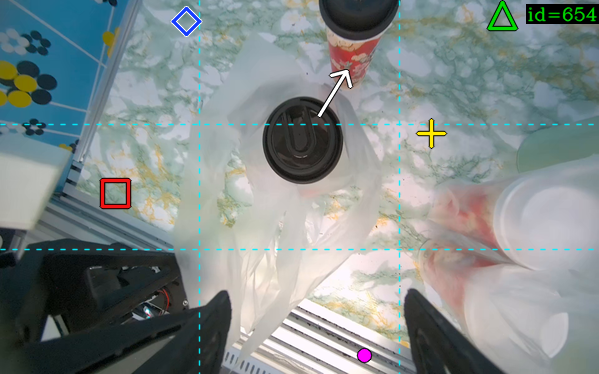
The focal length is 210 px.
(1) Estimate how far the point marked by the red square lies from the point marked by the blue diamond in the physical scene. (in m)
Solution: 0.351 metres
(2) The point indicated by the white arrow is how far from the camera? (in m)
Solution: 0.317 metres
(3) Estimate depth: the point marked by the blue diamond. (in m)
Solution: 0.417 metres
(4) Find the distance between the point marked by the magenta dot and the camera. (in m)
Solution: 0.380 metres
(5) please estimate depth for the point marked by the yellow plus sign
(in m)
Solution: 0.382 metres
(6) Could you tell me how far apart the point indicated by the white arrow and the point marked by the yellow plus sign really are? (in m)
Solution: 0.193 metres
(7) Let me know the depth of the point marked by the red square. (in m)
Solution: 0.418 metres
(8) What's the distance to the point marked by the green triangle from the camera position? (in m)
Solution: 0.380 metres
